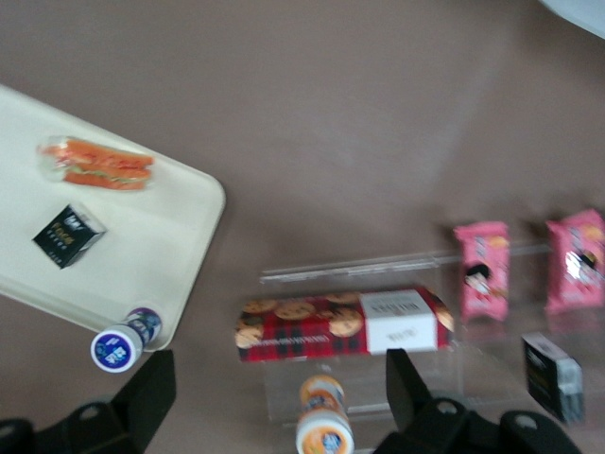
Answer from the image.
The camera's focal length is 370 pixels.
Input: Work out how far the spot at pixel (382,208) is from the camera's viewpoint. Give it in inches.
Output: The spot at pixel (382,208) sits about 19.2 in away.
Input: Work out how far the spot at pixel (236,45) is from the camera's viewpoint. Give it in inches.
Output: The spot at pixel (236,45) sits about 18.2 in away.
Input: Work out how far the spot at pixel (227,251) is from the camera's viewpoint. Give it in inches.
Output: The spot at pixel (227,251) sits about 19.7 in away.
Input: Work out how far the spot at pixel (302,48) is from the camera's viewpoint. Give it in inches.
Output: The spot at pixel (302,48) sits about 18.2 in away.
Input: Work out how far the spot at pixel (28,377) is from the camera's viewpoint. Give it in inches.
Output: The spot at pixel (28,377) sits about 20.9 in away.
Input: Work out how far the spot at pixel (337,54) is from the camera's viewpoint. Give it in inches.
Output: The spot at pixel (337,54) sits about 18.2 in away.
